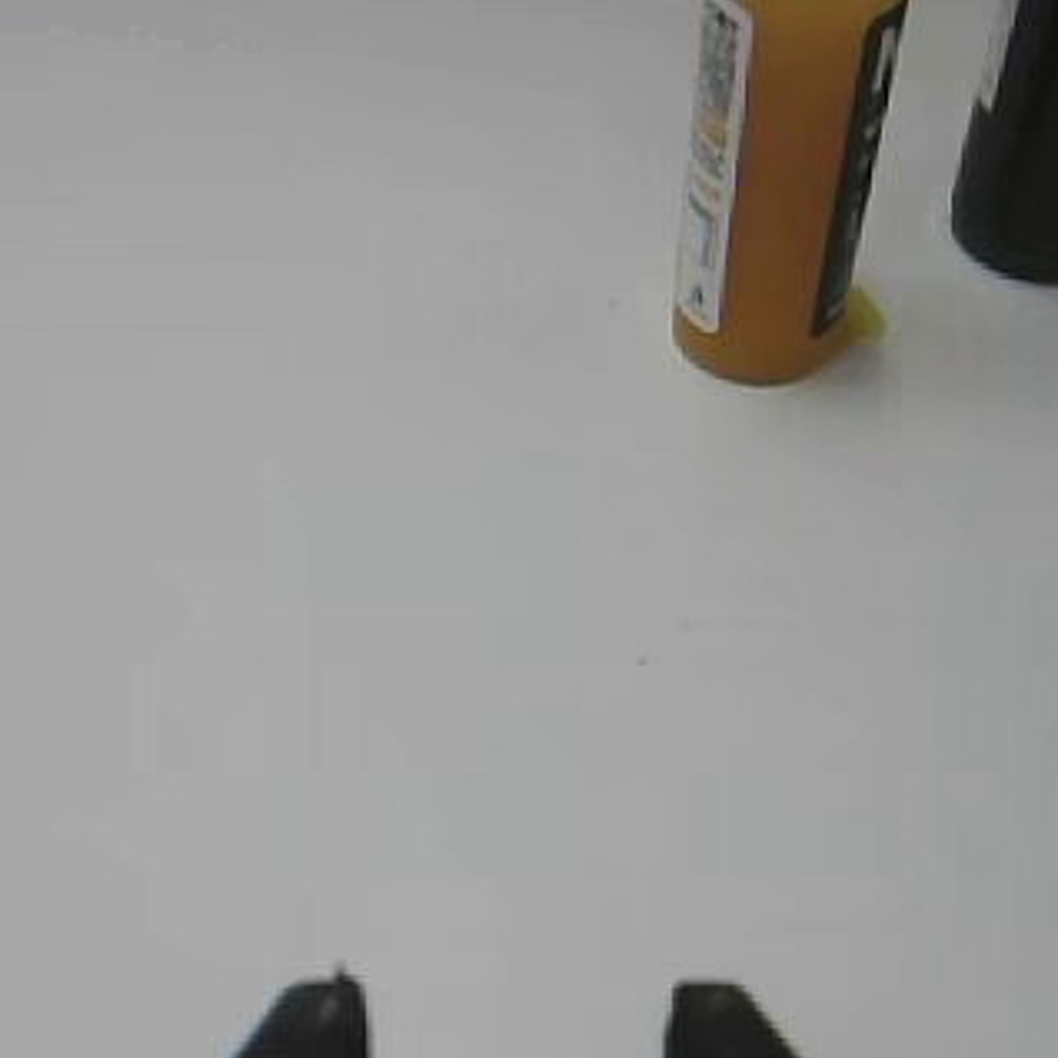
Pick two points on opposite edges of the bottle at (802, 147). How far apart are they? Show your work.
Physical size ≈ 4.4 cm
Edges: (694, 130), (871, 159)
Apparent size = √((871 - 694)² + (159 - 130)²) = 179 px
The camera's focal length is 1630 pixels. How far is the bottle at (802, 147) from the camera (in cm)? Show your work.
Distance from the camera = focal length · physical size / apparent size = 1630 · 4.4 / 179 = 40.1 cm
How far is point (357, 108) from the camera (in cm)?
53.6
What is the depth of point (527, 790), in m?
0.362
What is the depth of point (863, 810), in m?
0.358
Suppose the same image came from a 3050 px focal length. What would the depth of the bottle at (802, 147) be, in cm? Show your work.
Distance from the camera = focal length · physical size / apparent size = 3050 · 4.4 / 179 = 75.0 cm
